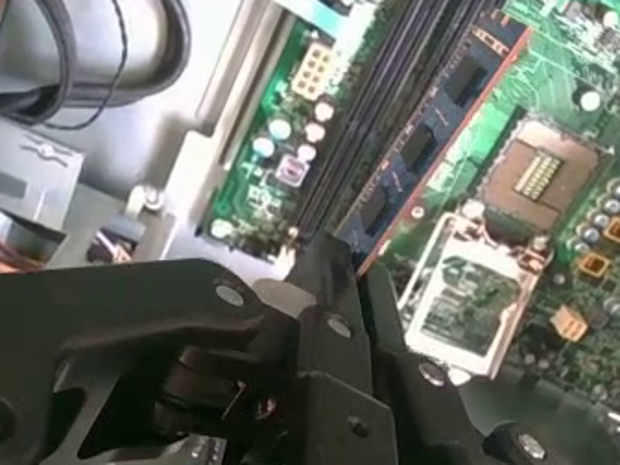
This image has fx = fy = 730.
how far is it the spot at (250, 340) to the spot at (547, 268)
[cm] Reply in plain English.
I'd say 24.6 cm.
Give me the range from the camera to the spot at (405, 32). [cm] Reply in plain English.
Close to 28.1 cm.
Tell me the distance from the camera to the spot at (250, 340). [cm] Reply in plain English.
It's 10.9 cm away.
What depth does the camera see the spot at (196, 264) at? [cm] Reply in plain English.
Approximately 11.3 cm.
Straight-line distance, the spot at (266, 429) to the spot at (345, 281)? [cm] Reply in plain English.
Estimated: 4.7 cm.
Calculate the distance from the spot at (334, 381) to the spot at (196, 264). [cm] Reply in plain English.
Close to 3.0 cm.
